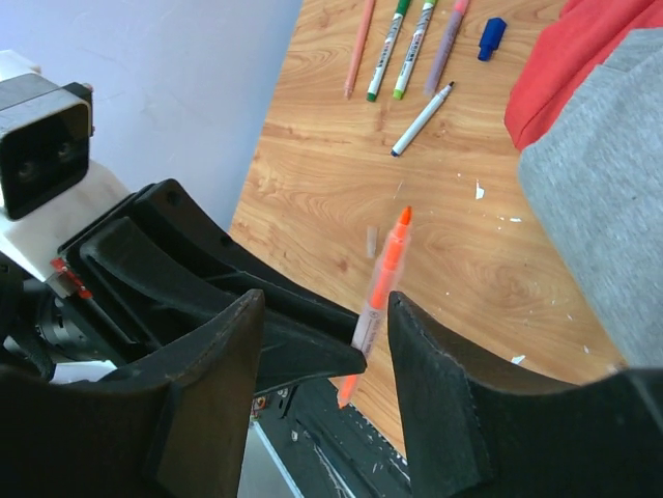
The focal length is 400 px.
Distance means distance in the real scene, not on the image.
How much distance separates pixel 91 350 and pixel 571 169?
283 millimetres

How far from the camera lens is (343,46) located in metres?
0.546

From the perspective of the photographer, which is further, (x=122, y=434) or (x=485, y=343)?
(x=485, y=343)

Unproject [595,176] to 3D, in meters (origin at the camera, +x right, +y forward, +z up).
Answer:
(0.151, 0.225, 0.039)

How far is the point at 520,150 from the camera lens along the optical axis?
295mm

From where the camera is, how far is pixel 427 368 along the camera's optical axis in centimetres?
9.0

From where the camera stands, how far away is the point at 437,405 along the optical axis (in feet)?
0.272

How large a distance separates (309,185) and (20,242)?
40.7 centimetres

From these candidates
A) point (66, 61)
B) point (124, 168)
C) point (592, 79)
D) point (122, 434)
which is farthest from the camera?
point (124, 168)

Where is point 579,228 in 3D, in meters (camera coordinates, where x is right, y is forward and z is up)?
(0.145, 0.231, 0.010)

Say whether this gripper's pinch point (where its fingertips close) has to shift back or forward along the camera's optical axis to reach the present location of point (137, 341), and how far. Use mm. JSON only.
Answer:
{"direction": "forward", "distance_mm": 25}

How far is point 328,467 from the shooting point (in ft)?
1.290

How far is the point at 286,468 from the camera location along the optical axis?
446 millimetres

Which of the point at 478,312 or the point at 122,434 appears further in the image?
the point at 478,312

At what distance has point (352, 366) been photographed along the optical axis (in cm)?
17.2

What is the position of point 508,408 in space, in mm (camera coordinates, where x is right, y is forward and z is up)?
(23, 50, -20)

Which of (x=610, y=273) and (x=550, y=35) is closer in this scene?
(x=610, y=273)

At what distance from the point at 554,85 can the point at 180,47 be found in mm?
597

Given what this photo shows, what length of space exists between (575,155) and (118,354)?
265mm

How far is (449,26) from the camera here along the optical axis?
38.0cm

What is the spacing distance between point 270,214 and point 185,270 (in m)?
0.449

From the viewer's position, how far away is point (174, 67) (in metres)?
0.661

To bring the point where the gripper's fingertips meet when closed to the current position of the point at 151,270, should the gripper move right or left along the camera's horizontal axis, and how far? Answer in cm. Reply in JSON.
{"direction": "left", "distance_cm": 6.4}

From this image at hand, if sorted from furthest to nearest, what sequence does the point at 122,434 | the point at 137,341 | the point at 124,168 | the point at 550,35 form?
the point at 124,168 → the point at 550,35 → the point at 137,341 → the point at 122,434

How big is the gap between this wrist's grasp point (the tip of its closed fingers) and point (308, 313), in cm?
3.6

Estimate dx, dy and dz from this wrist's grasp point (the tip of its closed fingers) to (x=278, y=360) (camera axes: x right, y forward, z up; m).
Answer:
(-0.016, 0.031, -0.031)

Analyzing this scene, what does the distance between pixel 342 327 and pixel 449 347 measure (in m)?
0.093
